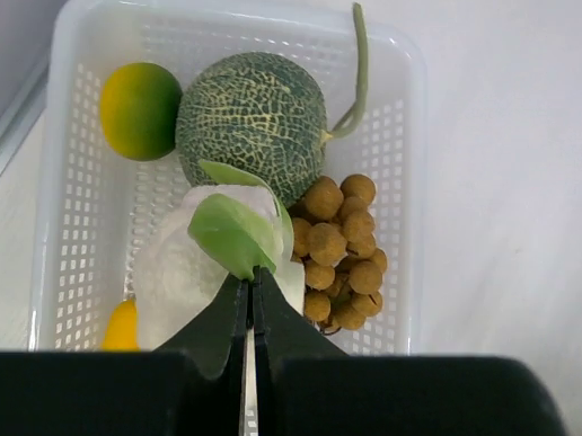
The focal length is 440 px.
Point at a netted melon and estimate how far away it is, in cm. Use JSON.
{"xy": [252, 114], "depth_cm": 27.6}
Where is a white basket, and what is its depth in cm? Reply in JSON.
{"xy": [102, 204], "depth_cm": 34.3}
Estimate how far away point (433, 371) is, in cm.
3.3
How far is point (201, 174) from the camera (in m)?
0.299
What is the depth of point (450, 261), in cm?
43.5
